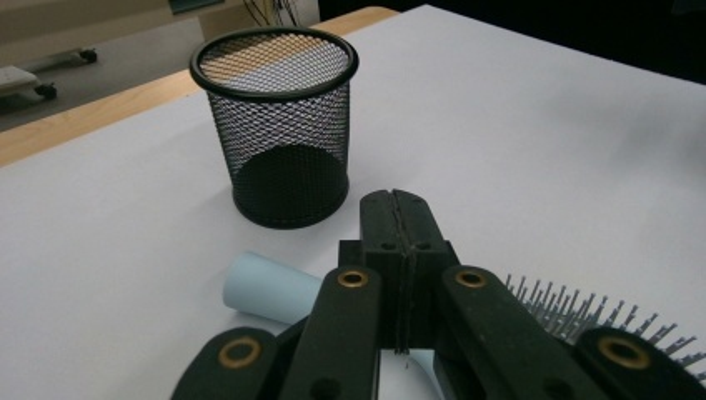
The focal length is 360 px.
Which one is less deep in the scene, the spot at 666,94 or the spot at 616,239?
the spot at 616,239

How far is the spot at 500,352 from me, looking through this camera, in cm?
5.1 cm

Depth reading at the spot at 263,235, in cm?
23.3 cm

depth from camera for the spot at 10,125
Use cm.
133.9 cm

